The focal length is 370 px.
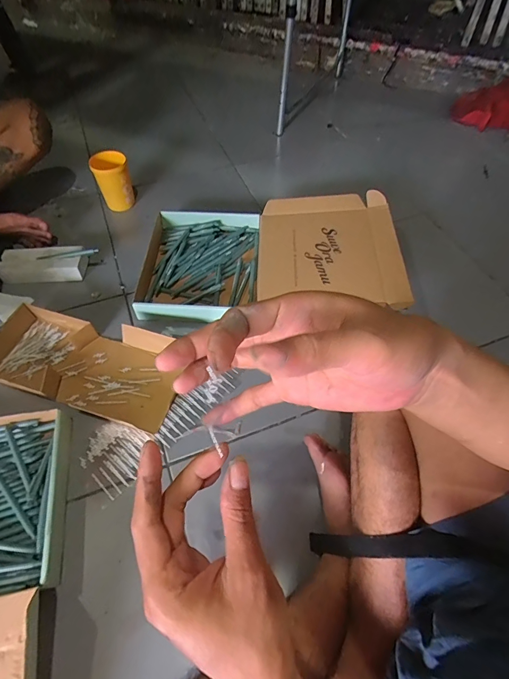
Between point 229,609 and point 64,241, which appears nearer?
point 229,609

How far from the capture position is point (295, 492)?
59.7 centimetres

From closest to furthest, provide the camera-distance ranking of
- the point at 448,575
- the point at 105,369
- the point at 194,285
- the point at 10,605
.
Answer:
the point at 448,575, the point at 10,605, the point at 105,369, the point at 194,285

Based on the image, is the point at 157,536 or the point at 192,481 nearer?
the point at 157,536

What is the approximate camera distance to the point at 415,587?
419 mm

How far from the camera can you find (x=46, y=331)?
75.7 centimetres

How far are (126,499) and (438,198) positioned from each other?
3.933 feet

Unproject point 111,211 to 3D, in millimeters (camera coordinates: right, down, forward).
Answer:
(-377, -338, 973)

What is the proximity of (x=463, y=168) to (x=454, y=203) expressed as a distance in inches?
4.49

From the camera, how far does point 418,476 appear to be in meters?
0.442

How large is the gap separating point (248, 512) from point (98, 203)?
0.983m

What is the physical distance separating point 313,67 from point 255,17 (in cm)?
32.1

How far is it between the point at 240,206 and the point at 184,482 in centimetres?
89.9

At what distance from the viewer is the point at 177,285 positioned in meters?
0.854

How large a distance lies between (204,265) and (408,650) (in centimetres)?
74.2

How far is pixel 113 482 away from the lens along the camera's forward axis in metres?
0.600

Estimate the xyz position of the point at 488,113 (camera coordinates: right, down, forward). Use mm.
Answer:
(800, -773, 1262)

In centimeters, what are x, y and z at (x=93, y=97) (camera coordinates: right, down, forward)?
(-62.4, -93.9, 143.3)

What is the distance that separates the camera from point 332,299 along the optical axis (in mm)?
212

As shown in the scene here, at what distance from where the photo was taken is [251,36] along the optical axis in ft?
4.800

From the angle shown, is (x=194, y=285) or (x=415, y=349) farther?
(x=194, y=285)

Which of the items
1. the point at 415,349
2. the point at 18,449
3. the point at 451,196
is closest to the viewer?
the point at 415,349

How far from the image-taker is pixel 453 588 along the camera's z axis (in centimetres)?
38.9
